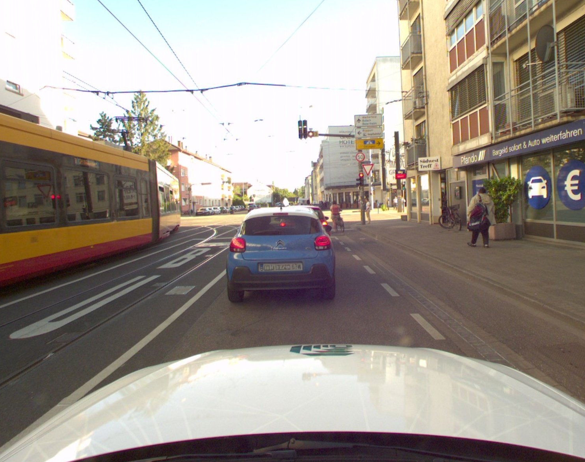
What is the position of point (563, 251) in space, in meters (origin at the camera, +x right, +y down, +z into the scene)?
(6.13, 0.46, 8.24)

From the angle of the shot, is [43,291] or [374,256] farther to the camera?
[374,256]

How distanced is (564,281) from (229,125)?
15626 mm

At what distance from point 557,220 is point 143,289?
9924 mm

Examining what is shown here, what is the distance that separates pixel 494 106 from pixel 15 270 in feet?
41.0

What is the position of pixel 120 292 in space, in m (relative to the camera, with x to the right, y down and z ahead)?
(-3.03, 1.06, 7.15)

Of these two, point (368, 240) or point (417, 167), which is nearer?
point (368, 240)

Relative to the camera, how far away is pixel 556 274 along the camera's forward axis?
635 centimetres

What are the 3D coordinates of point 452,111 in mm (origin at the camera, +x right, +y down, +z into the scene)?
(6165, -4522, 13889)

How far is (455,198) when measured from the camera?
15.7 meters

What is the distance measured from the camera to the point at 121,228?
37.2ft

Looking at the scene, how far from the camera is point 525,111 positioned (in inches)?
369

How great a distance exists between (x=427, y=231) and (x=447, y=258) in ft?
22.7

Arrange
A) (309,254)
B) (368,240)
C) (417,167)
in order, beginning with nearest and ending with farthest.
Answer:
(309,254) < (368,240) < (417,167)

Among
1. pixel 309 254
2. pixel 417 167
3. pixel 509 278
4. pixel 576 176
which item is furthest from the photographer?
pixel 417 167

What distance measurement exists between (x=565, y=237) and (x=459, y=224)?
5.38 metres

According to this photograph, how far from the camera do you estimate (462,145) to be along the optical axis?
13.1 metres

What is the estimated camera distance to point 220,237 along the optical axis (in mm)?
17945

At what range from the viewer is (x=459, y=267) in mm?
7665

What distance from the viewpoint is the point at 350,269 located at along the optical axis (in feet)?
28.8

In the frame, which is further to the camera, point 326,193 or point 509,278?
point 326,193

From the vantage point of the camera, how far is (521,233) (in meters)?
11.0

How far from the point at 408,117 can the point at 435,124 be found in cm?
277
